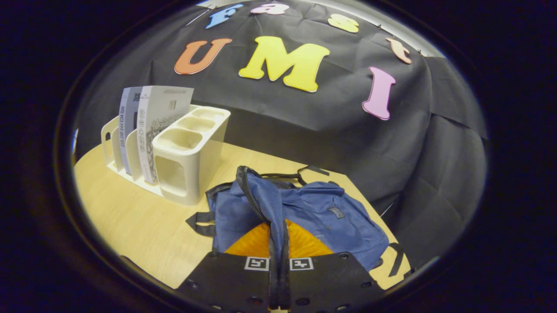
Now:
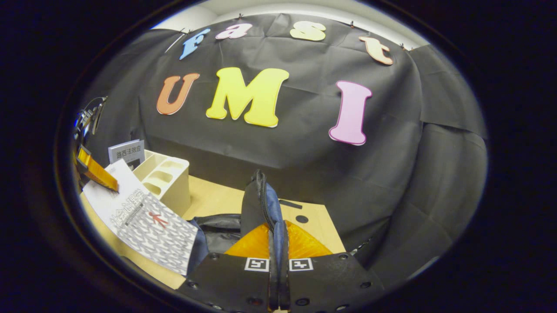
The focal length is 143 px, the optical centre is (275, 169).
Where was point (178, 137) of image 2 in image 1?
[201, 95]
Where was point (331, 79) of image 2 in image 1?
[363, 64]
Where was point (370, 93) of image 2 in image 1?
[394, 81]
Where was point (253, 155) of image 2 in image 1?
[290, 116]
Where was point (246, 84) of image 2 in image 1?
[288, 52]
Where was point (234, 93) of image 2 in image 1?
[274, 57]
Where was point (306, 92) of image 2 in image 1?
[342, 69]
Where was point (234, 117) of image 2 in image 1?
[272, 78]
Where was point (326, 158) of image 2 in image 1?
[356, 127]
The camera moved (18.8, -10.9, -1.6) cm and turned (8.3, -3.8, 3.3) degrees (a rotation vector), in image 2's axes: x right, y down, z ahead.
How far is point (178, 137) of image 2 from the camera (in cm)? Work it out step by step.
Match in image 1: (201, 95)
Lens distortion: too large to triangulate
Estimated depth ≈ 64.9 cm
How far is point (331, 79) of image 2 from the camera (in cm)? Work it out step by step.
Match in image 1: (363, 64)
Lens distortion: too large to triangulate
Estimated depth ≈ 47.4 cm
